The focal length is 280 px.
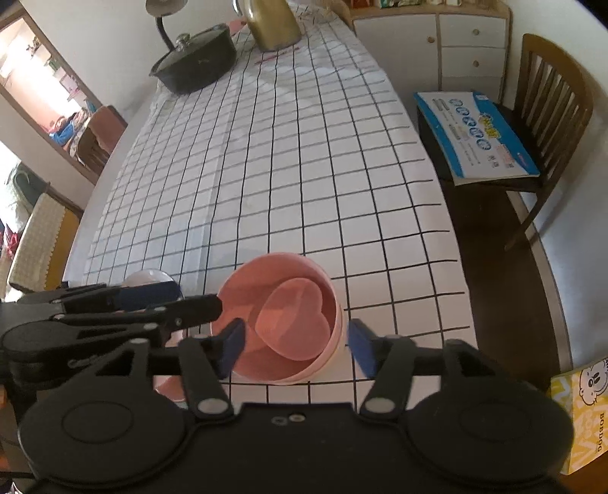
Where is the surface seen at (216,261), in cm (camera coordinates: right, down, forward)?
(-11.1, 0.4, 37.8)

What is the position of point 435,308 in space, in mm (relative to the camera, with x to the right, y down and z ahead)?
(142, 51, 264)

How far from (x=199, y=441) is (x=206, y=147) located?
1.844 feet

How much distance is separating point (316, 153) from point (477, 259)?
0.884 m

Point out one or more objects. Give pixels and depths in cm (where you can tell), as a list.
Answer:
- wooden slatted chair [551, 95]
- pale drawer cabinet [471, 42]
- pink bowl [281, 319]: 25.3 cm
- blue box [475, 133]: 67.0 cm

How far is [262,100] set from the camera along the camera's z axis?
0.535m

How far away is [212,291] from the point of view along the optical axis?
359 mm

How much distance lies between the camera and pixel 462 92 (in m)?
0.757

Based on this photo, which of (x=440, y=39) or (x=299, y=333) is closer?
(x=299, y=333)

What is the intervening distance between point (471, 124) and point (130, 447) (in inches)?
38.49

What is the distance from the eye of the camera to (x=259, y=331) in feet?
0.824

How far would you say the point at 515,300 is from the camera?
83.5cm

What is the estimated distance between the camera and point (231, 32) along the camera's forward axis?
2.615 feet

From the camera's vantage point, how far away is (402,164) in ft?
1.157

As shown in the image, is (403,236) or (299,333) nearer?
(299,333)

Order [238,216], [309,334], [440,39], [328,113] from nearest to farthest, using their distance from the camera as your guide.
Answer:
[309,334] → [238,216] → [328,113] → [440,39]

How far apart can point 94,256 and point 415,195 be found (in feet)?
2.009

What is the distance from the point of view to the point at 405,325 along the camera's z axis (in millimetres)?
268
